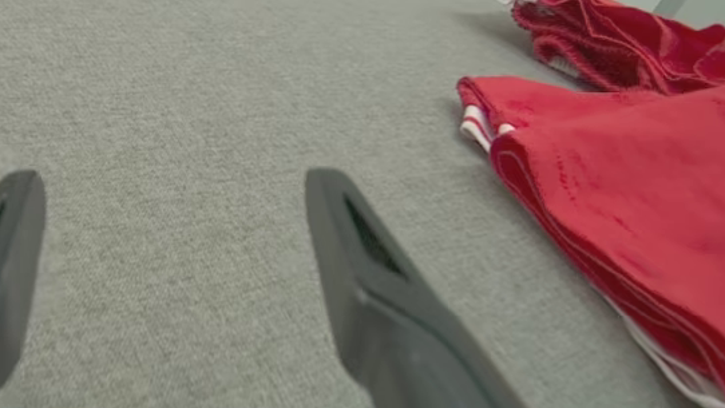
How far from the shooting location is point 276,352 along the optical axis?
0.173m

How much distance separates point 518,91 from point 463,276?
4.62 inches

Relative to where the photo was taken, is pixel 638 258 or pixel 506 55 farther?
pixel 506 55

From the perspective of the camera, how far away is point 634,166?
284 mm

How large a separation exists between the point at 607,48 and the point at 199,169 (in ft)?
0.964

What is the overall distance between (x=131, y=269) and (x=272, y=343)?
40 millimetres

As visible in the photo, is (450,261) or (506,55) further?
(506,55)

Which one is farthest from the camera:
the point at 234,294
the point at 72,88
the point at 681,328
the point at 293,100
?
the point at 293,100

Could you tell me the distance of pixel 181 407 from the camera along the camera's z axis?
0.150m

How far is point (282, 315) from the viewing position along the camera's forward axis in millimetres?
182

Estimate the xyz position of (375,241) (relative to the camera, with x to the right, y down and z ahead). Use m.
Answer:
(0.001, 0.005, 0.094)

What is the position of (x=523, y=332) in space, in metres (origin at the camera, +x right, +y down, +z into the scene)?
(0.046, 0.037, 0.225)

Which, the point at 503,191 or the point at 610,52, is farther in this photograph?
the point at 610,52

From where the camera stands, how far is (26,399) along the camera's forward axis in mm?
133

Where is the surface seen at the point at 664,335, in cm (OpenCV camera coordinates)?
(9.1, 3.9, 24.3)

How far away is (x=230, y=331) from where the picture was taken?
170 mm

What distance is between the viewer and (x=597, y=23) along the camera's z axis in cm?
42.0

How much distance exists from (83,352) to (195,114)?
10.8 centimetres

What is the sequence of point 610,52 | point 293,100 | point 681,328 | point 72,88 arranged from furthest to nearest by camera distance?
point 610,52 > point 293,100 > point 681,328 > point 72,88

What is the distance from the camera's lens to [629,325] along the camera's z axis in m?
0.250

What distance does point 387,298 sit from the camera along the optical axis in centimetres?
8.3

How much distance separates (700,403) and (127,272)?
0.171m

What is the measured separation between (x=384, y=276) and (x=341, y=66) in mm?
238
